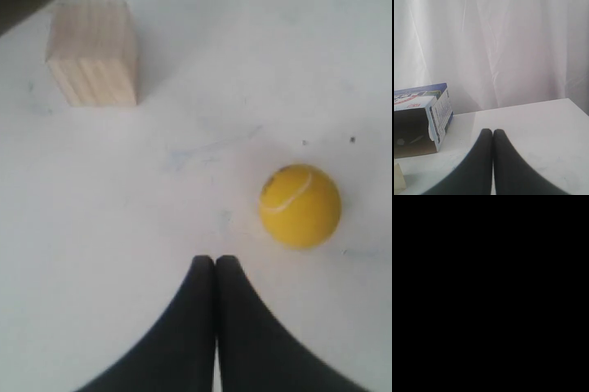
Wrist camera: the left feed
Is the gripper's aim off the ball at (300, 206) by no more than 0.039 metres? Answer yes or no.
No.
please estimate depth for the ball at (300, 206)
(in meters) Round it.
0.27 metres.
